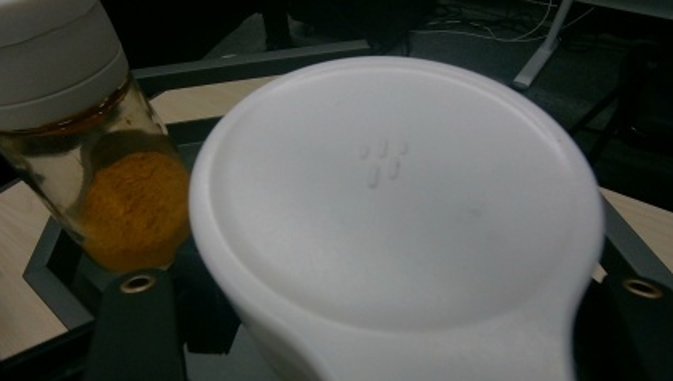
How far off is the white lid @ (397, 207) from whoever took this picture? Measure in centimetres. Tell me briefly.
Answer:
I'd estimate 7.3 centimeters.
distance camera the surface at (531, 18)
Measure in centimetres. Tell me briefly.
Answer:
I'd estimate 230.8 centimeters.
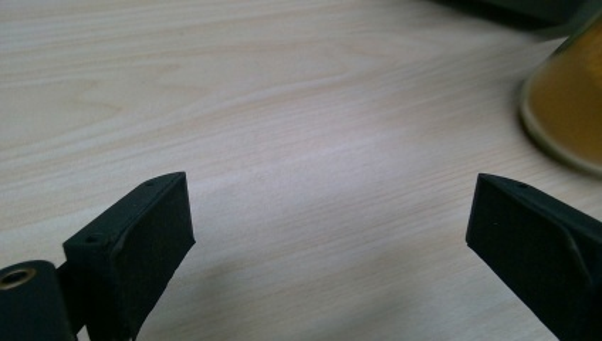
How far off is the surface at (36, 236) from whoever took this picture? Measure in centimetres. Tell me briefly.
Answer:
I'd estimate 15.1 centimeters.
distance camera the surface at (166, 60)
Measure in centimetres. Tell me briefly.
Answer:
I'd estimate 21.9 centimeters.
